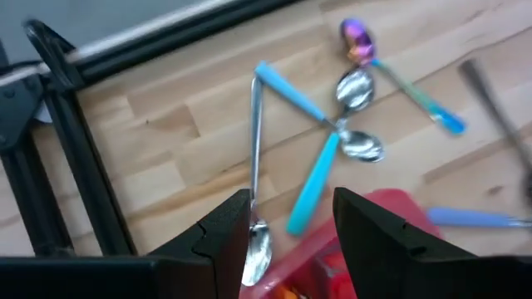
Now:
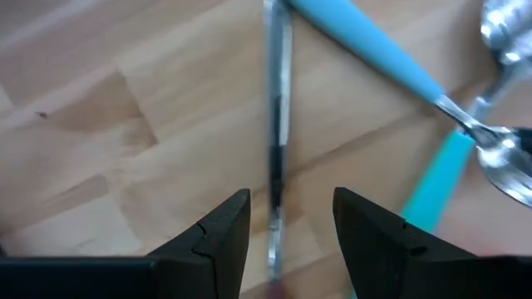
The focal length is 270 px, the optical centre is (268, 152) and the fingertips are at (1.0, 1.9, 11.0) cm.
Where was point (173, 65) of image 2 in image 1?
[209, 103]
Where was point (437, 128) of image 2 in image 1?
[325, 133]
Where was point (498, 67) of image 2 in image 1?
[346, 109]
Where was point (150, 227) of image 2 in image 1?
[191, 178]
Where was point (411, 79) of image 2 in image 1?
[311, 111]
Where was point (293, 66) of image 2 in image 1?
[262, 105]
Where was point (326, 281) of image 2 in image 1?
[278, 208]
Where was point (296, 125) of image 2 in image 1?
[263, 131]
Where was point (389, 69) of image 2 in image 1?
[302, 107]
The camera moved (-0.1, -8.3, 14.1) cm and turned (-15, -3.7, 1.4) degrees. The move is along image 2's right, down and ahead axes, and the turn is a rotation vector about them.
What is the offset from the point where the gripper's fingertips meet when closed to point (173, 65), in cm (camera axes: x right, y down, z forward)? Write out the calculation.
In image 1: (209, 103)
Lens distortion: small
Corrected for the turn = (209, 103) rotated by (15, 3.7, -1.4) degrees = (221, 27)
Disparity in x = 221 - 173 = 48 px
Pixels from centre = 221 - 268 = -47 px
Depth = (focal length × move right - pixels from centre × move ahead) / disparity = (270 × (-0.1) - (-47) × 14.1) / 48 = (-27 - (-662.7)) / 48 = 635.7 / 48 = 13.2 cm
Right of the camera = (x - centre x) × depth / focal length = (173 - 268) × 13.2 / 270 = -4.6 cm
Down from the camera = (y - centre y) × depth / focal length = (65 - 152) × 13.2 / 270 = -4.3 cm
From the fingertips = (right, down, depth) - fingertips = (-4.6, -4.3, 13.2) - (1.0, 1.9, 11.0) = (-5.6, -6.2, 2.2) cm
Between the fingers? no
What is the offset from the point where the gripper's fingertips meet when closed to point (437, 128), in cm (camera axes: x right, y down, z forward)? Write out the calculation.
In image 1: (325, 133)
Lens distortion: small
Corrected for the turn = (325, 133) rotated by (15, 3.7, -1.4) degrees = (346, 56)
Disparity in x = 346 - 437 = -91 px
Pixels from centre = 346 - 268 = 78 px
Depth = (focal length × move right - pixels from centre × move ahead) / disparity = (270 × (-0.1) - 78 × 14.1) / (-91) = (-27 - 1099.8) / (-91) = -1126.8 / (-91) = 12.4 cm
Right of the camera = (x - centre x) × depth / focal length = (437 - 268) × 12.4 / 270 = 7.8 cm
Down from the camera = (y - centre y) × depth / focal length = (128 - 152) × 12.4 / 270 = -1.1 cm
From the fingertips = (right, down, depth) - fingertips = (7.8, -1.1, 12.4) - (1.0, 1.9, 11.0) = (6.8, -3.0, 1.4) cm
Between the fingers? no
